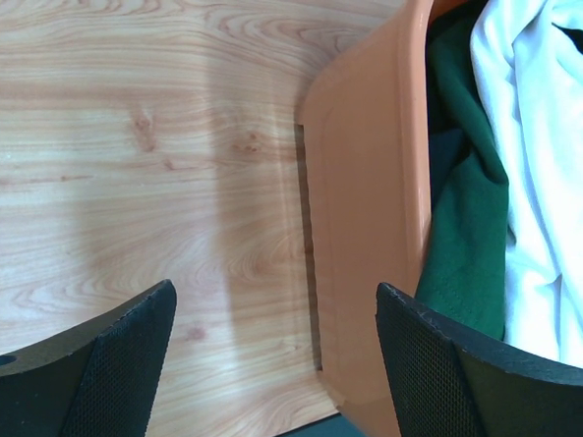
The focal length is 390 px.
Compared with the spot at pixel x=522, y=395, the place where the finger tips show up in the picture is higher.
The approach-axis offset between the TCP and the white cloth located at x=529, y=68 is 5 inches.
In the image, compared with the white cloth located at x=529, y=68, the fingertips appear lower.
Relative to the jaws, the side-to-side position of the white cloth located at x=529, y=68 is 6 inches to the right.
